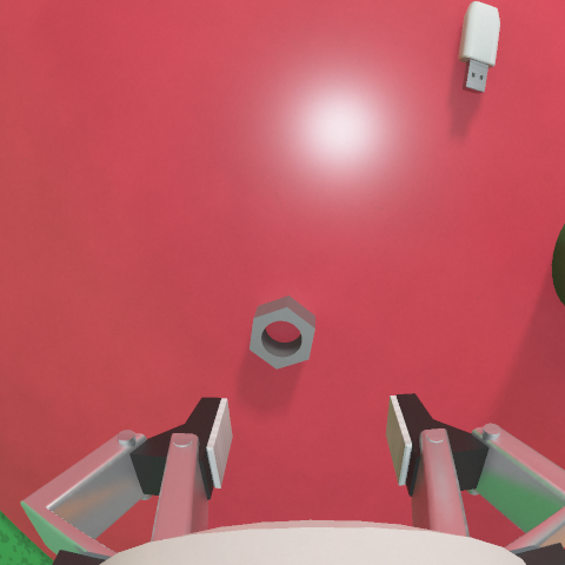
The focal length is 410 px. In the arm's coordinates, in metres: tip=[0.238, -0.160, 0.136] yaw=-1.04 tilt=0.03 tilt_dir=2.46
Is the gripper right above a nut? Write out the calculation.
Nut: at (278, 349)
Where the gripper would land: (311, 333)
Offset right in the image: about -0.015 m
Offset up in the image: about -0.010 m
Image right, in the arm's axes = (cos(yaw), sin(yaw)) = (cos(-1.04), sin(-1.04)) = (0.506, -0.862)
Image up, in the arm's axes = (-sin(yaw), cos(yaw)) = (0.862, 0.506)
Move = offset right * image right + offset up * image up = -0.015 * (0.506, -0.862) + (-0.010) * (0.862, 0.506) = (-0.016, 0.008) m
Goal = tip + move = (0.238, -0.160) + (-0.016, 0.008) = (0.222, -0.152) m
Distance to move = sqrt((-0.016)^2 + 0.008^2) = 0.018 m
Lined up (within 0.02 m)? 0.018 < 0.02, so yes
